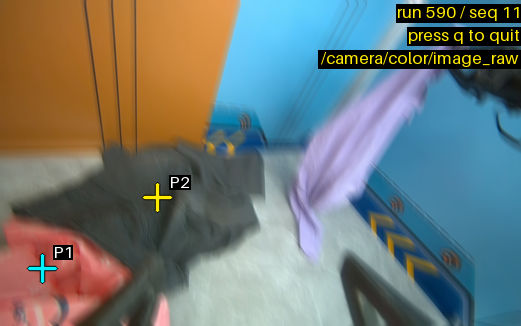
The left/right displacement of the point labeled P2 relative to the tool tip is 202 mm to the left.
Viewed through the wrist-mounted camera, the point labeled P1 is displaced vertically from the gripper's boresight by 133 mm down.
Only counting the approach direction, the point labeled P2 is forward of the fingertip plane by 253 mm.
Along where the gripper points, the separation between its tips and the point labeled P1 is 92 mm.
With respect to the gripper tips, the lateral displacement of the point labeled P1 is 271 mm to the left.
